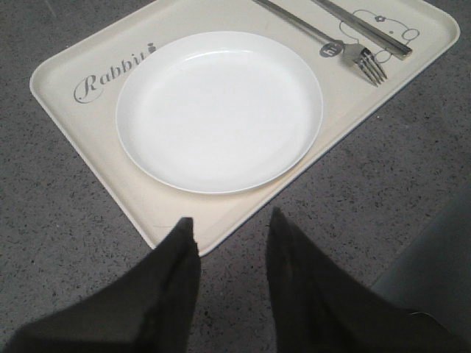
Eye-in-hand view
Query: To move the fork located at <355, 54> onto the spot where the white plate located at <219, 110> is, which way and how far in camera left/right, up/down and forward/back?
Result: 131 millimeters left, 55 millimeters down, 9 millimeters back.
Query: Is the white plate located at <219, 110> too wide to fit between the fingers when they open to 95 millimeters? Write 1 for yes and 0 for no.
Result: 1
